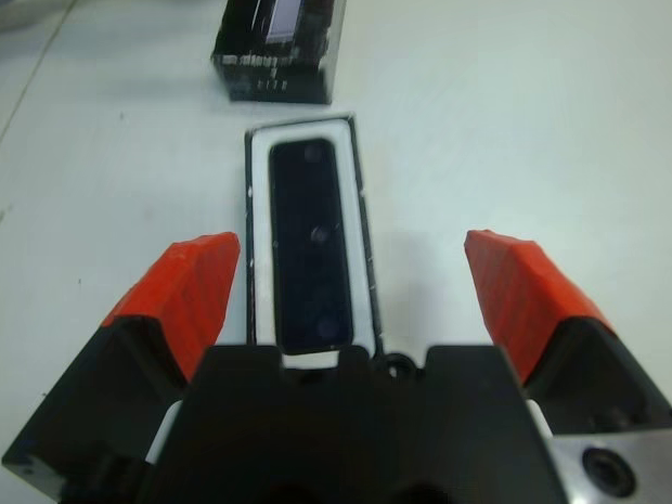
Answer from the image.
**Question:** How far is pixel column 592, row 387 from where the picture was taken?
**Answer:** roughly 6 cm

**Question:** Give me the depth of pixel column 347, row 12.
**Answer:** roughly 19 cm

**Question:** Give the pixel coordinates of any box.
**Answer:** column 253, row 237

